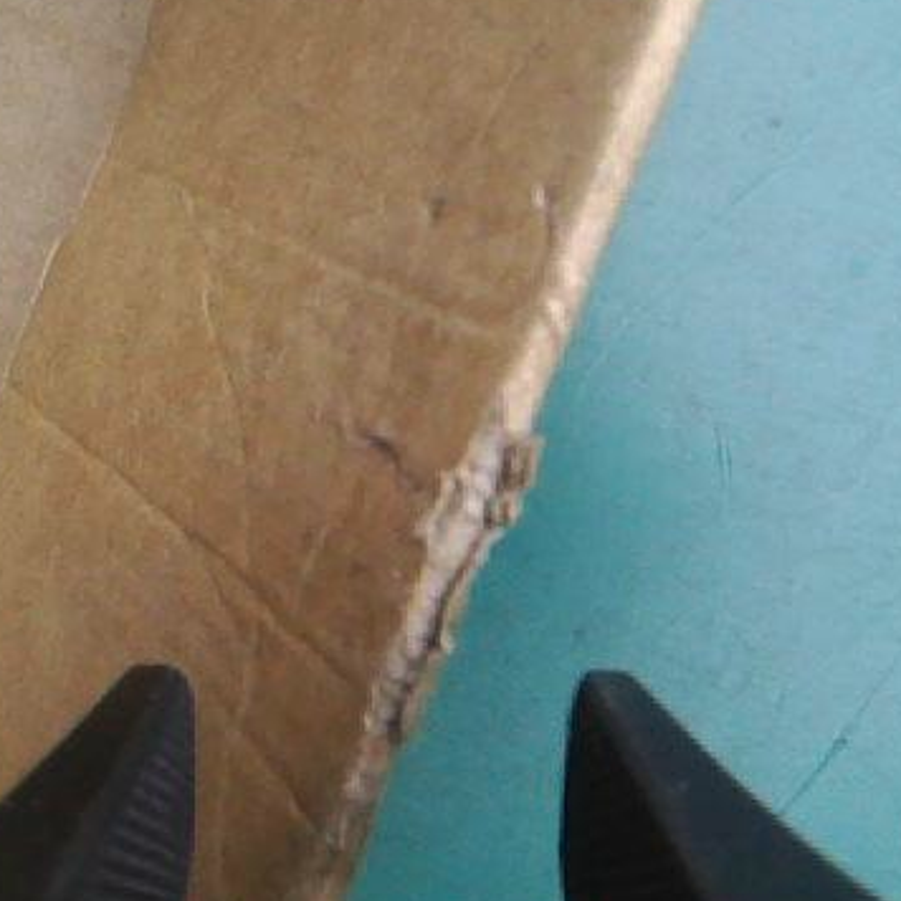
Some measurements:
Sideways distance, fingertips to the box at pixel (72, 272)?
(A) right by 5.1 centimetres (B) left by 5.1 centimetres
B
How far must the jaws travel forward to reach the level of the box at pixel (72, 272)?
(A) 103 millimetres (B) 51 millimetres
A
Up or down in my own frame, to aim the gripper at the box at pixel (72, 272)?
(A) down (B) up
B
